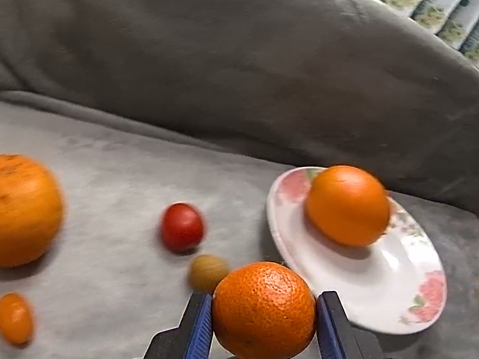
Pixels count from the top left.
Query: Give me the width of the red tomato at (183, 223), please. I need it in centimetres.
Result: I'd put it at 3.0 centimetres.
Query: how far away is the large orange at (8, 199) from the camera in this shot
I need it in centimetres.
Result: Close to 15.4 centimetres.
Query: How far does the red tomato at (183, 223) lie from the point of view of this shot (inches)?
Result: Depth: 9.2 inches.
